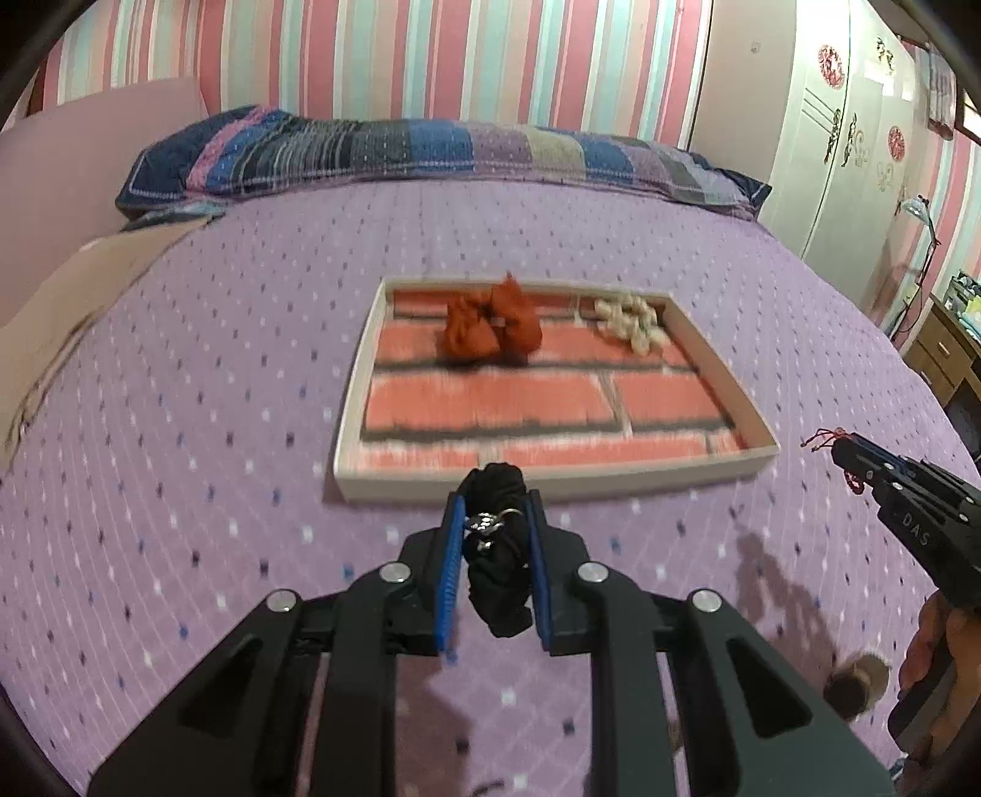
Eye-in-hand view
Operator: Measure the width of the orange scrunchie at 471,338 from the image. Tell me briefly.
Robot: Around 0.084 meters across.
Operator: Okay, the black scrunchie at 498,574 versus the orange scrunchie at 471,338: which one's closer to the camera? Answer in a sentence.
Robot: The black scrunchie is closer to the camera.
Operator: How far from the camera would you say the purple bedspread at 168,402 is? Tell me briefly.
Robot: Around 0.258 meters.
